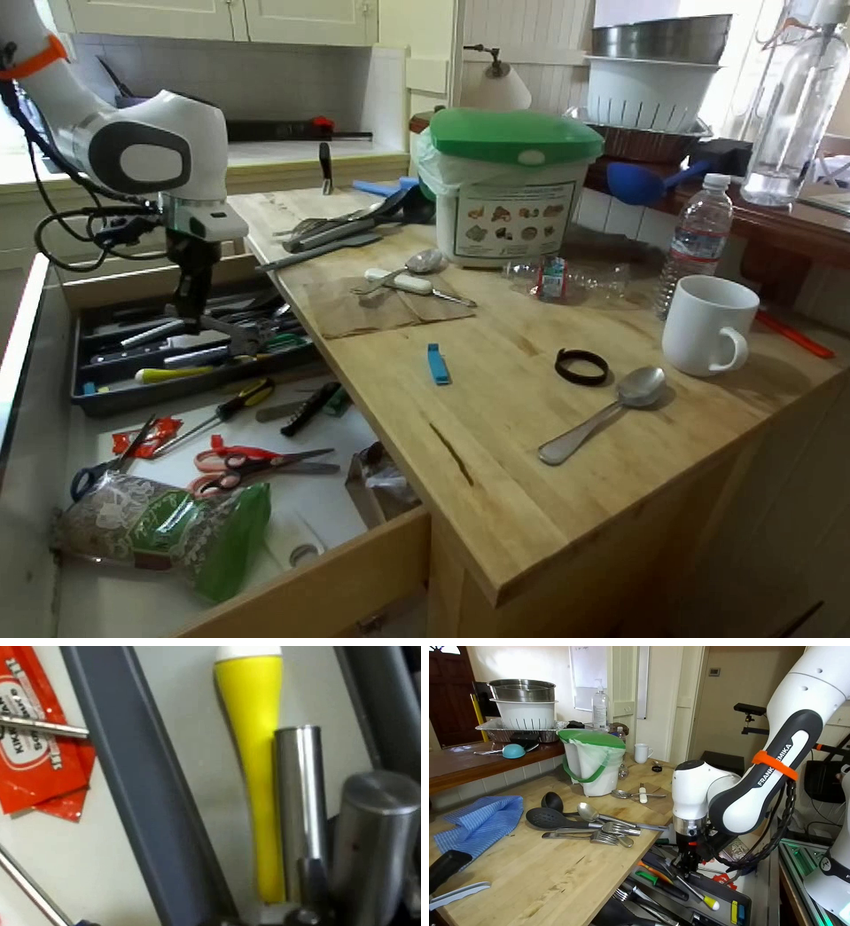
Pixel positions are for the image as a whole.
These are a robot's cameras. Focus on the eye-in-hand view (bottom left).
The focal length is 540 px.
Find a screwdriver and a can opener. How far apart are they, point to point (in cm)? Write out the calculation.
Screwdriver: pixel (3, 858), depth ≈ 26.4 cm
Can opener: pixel (381, 822), depth ≈ 11.9 cm
Difference in the image plane ≈ 15.0 cm
Depth difference = 26.4 - 11.9 = 14.5 cm
Straight-line distance = sqrt(difference in the image plane^2 + depth difference^2) = sqrt(15.0^2 + 14.5^2) = 20.9 cm
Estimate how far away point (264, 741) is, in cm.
21.7
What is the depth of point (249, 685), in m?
0.209
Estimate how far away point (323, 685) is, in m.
0.242
